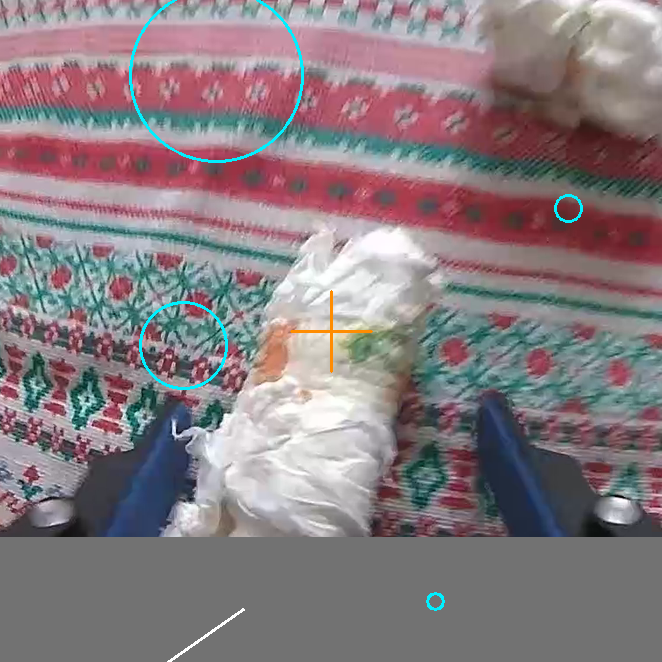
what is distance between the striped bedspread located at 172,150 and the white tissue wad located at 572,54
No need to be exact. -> 4 inches
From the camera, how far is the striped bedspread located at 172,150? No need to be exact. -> 6 inches
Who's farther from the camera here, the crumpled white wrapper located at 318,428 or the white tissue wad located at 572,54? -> the white tissue wad
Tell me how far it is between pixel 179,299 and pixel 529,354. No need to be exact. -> 4 inches
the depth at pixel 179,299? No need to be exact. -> 5 inches
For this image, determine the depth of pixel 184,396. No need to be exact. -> 5 inches
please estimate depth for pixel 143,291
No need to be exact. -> 5 inches
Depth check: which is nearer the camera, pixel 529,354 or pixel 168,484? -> pixel 168,484
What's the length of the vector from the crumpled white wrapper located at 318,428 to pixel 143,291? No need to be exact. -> 3 inches
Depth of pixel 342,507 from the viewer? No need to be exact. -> 3 inches
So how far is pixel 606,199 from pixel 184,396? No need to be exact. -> 5 inches
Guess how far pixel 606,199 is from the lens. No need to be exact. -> 5 inches
